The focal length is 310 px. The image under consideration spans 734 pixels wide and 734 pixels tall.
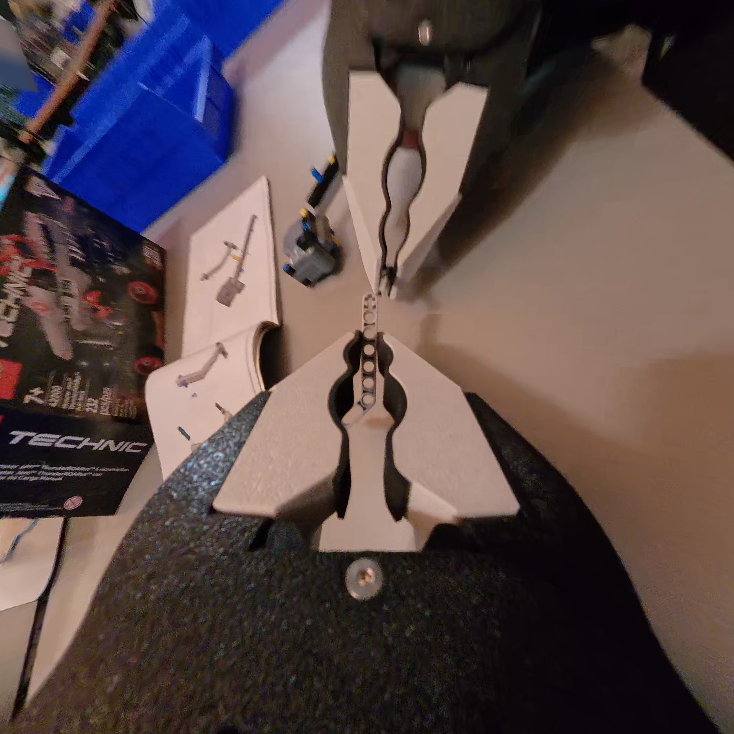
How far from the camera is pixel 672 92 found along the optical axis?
170 mm

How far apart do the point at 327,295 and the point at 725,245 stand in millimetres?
217

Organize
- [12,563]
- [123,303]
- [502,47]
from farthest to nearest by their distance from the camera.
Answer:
[12,563], [123,303], [502,47]

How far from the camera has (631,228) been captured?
155mm

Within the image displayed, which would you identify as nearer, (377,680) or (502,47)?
(377,680)

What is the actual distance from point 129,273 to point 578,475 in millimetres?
444

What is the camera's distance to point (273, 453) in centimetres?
7.6

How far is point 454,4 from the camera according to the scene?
0.126 meters

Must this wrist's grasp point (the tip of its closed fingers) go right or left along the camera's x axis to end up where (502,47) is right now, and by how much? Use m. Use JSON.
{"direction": "right", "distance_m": 0.058}

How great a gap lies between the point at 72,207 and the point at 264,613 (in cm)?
45.3

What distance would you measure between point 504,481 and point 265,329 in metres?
0.212

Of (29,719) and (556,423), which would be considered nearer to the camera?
(29,719)

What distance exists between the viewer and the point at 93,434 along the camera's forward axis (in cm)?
25.2

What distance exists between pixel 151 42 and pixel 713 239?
26.41 inches

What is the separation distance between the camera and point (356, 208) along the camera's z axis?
0.166m

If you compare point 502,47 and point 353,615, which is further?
point 502,47

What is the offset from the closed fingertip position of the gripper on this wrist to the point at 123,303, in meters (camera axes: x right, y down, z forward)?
(-0.254, -0.052, 0.168)

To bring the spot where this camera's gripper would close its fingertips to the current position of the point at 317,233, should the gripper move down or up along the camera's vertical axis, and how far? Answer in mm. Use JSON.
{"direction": "up", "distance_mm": 82}

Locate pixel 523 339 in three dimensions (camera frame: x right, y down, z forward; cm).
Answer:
(8.3, -1.5, 16.4)

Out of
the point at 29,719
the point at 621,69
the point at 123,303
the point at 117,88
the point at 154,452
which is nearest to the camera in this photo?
the point at 29,719

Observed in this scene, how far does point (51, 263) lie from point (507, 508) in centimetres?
39.8

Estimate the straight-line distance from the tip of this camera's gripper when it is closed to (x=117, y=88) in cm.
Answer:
64.0

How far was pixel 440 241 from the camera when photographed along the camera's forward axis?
0.682ft

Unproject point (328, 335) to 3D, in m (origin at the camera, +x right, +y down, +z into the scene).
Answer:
(-0.029, -0.024, 0.231)

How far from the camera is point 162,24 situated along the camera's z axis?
16.33 inches

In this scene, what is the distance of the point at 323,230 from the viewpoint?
0.754 ft

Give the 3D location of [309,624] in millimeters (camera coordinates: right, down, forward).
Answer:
(-8, 37, 45)
